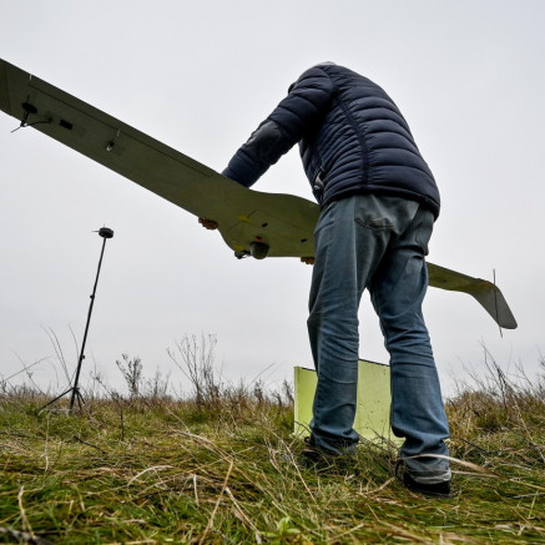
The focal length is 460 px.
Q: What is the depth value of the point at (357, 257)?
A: 5.4 ft.
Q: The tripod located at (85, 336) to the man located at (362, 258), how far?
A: 9.6 ft.
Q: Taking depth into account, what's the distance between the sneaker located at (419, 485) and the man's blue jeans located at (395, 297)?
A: 2.1 ft.
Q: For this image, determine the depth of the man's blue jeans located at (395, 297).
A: 5.6 ft.
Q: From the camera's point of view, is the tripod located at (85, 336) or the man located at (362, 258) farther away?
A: The tripod.
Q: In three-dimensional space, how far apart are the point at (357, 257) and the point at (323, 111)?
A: 2.2 ft.
